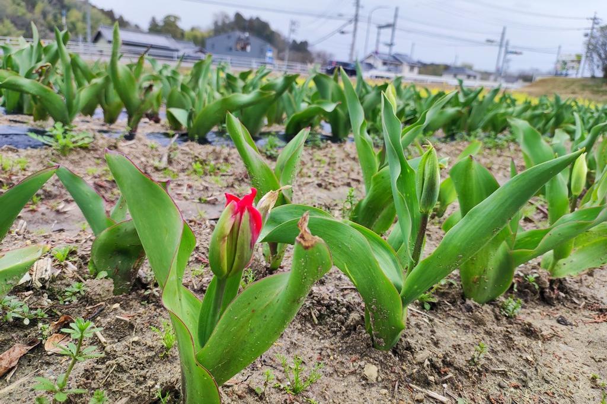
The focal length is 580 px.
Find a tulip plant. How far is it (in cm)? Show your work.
Position in the image: (405, 242)
Edges: (262, 240), (580, 152)
Span in pixels = √((580 − 262)² + (240 − 152)²) = 330 px
Real span ≈ 29.0 cm
Depth = focal length × real span / span in pixels = 580 × 29.0 / 330 = 51.0 cm
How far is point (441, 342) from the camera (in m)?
0.520
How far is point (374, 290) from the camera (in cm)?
50.7
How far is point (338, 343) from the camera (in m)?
0.518
